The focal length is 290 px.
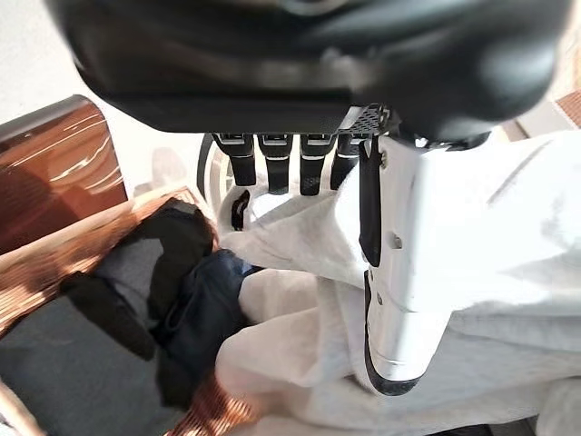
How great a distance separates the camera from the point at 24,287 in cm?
21.9

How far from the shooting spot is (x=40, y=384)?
206 millimetres

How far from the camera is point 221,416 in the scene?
0.280 m

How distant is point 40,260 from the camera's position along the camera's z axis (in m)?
0.220

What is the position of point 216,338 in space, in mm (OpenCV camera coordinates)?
(-87, 129, 311)

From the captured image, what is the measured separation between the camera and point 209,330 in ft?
1.006

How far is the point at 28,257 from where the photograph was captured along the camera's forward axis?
20.9 cm

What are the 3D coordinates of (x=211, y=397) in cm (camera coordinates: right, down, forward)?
(-8.5, 17.6, 28.6)

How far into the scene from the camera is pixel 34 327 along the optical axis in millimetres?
211

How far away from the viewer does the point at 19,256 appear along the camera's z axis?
0.666ft

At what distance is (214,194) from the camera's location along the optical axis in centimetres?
49.7
